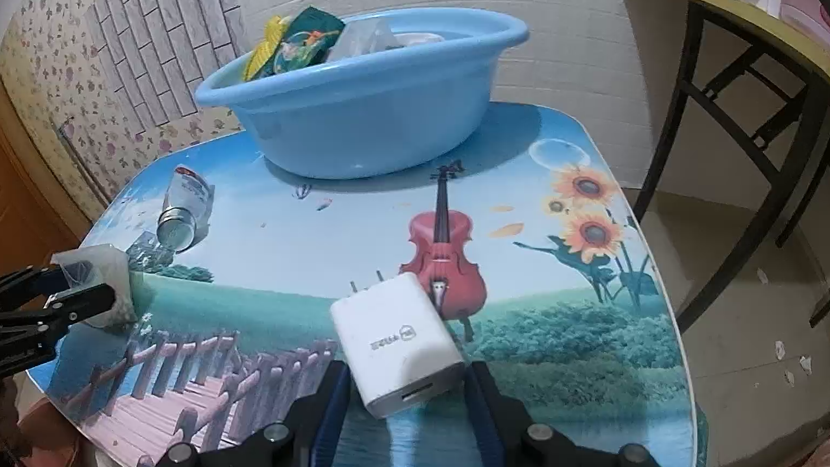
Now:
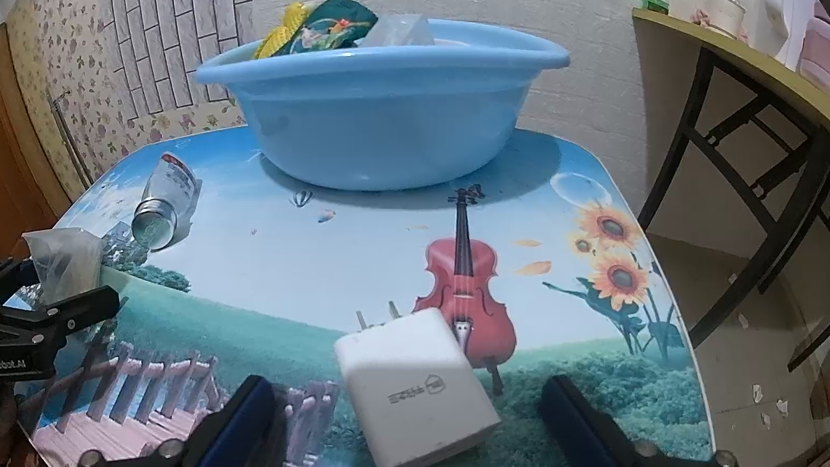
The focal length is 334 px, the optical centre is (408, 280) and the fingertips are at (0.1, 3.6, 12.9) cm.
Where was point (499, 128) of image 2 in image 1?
[470, 107]
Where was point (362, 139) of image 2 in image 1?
[346, 135]
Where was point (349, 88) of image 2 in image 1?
[326, 95]
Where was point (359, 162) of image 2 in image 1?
[348, 154]
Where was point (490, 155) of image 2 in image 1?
[467, 133]
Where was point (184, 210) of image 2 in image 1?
[201, 214]
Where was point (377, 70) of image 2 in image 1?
[348, 78]
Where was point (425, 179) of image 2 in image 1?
[409, 161]
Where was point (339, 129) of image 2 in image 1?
[325, 129]
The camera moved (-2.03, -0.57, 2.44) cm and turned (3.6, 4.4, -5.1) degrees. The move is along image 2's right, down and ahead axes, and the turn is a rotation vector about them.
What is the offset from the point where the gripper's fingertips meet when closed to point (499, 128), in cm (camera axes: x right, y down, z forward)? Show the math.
Match in image 1: (470, 107)
Lens distortion: significant, but it mostly cancels in the depth
Without the rotation = (470, 107) rotated by (-3.6, -4.4, 5.1) degrees = (456, 140)
Shift in x = 456 − 499 = -43 px
Pixels from centre = 456 − 408 = 48 px
Depth = (focal length × move right − pixels from centre × move ahead) / shift = (334 × (-2.03) − 48 × 2.44) / (-43) = (-678.02 − 117.12) / (-43) = -795.14 / (-43) = 18.5 cm
Right of the camera ≈ 5.6 cm
Down from the camera ≈ -9.4 cm
Offset = (right, down, depth) − fingertips = (5.6, -9.4, 18.5) − (0.1, 3.6, 12.9) = (5.5, -13.0, 5.6) cm
Between the fingers? no
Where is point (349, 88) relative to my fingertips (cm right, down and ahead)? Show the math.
Match in image 1: (326, 95)
Lens distortion: too large to triangulate
Estimated depth ≈ 12.1 cm
Right of the camera ≈ -2.5 cm
Down from the camera ≈ -8.1 cm
Offset = (right, down, depth) − fingertips = (-2.5, -8.1, 12.1) − (0.1, 3.6, 12.9) = (-2.6, -11.7, -0.8) cm
Between the fingers? no
